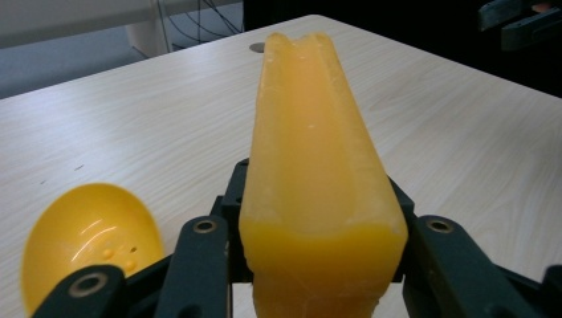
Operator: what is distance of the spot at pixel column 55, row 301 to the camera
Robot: 52 mm
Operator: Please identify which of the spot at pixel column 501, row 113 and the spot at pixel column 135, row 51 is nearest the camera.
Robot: The spot at pixel column 501, row 113
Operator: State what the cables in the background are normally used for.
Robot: Carrying power or data
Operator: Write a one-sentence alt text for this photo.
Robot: A black gripper with a yellowish-orange, grooved block between its jaws above a pale wood-grain table, with a yellow rounded object to the left.
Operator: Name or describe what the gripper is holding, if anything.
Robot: A yellowish-orange grooved block
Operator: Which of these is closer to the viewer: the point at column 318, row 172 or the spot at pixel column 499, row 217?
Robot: The point at column 318, row 172
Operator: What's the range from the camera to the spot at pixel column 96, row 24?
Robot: 1377 mm
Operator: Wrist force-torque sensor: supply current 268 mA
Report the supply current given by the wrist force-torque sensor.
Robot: 268 mA
